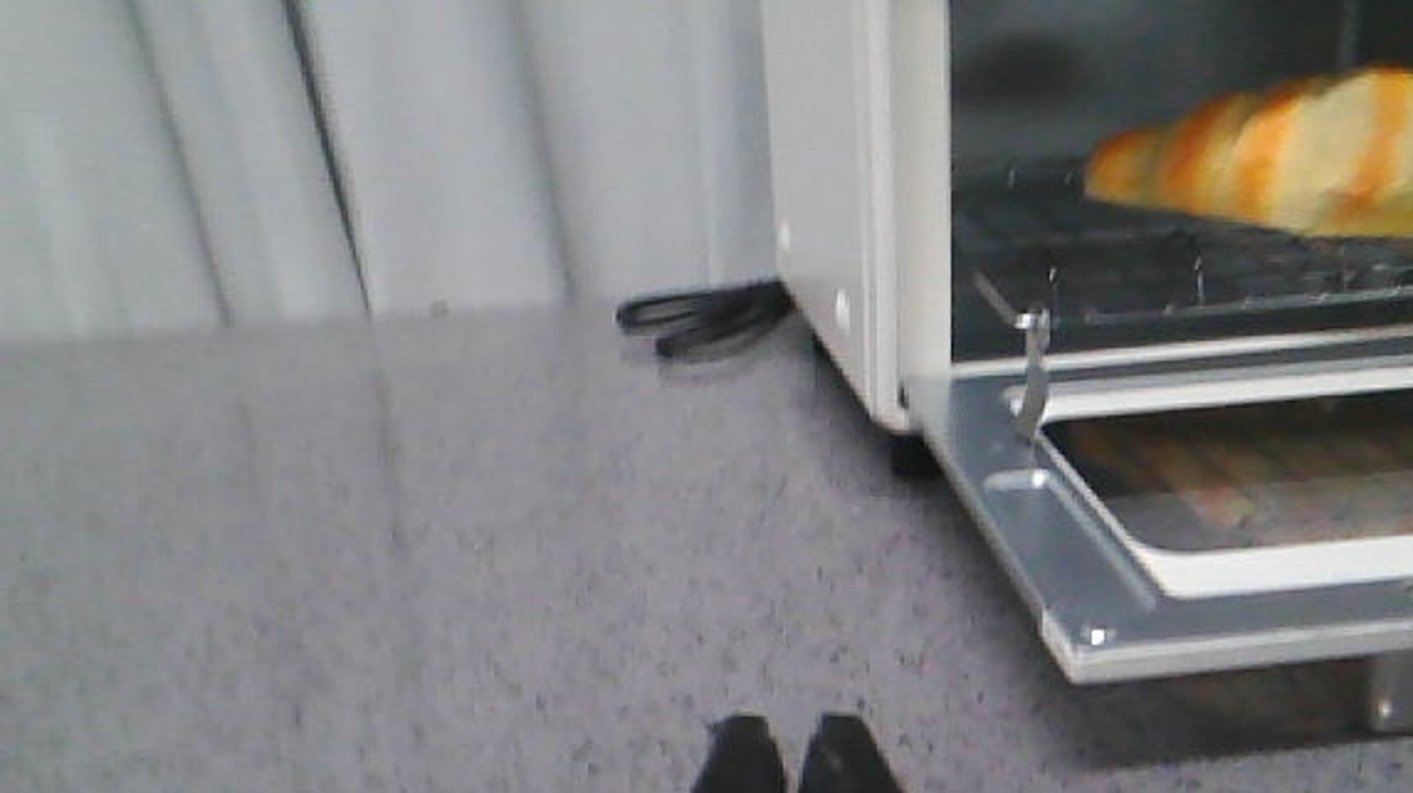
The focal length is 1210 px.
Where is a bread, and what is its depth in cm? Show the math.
Position in the image: (1347, 154)
Endpoints: (1333, 77), (1333, 233)
Size in the image = 233 - 77 = 156 px
Actual size ≈ 5.1 cm
Depth = focal length · actual size / size in the image = 1210 · 5.1 / 156 = 39.6 cm
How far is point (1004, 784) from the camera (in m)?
0.262
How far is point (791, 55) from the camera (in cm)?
45.7
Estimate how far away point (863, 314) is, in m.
0.381
